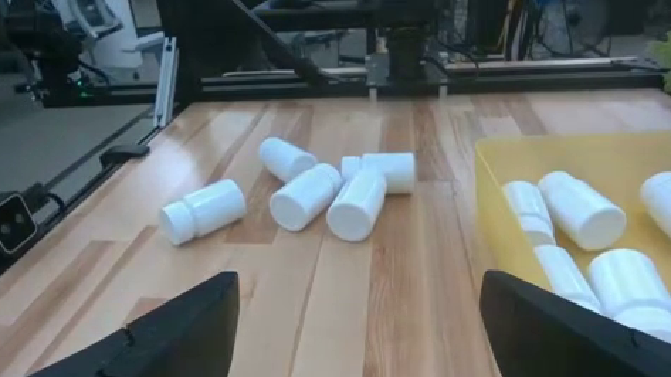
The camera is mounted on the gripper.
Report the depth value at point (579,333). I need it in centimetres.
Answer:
It's roughly 7.2 centimetres from the lens.
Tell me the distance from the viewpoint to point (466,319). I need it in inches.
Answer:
That's 12.3 inches.
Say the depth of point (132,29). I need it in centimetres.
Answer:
It's 354.0 centimetres away.
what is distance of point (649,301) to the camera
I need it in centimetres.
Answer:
About 26.5 centimetres from the camera.
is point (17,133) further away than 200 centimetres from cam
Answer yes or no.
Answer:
Yes.
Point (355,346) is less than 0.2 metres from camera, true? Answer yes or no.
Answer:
No.
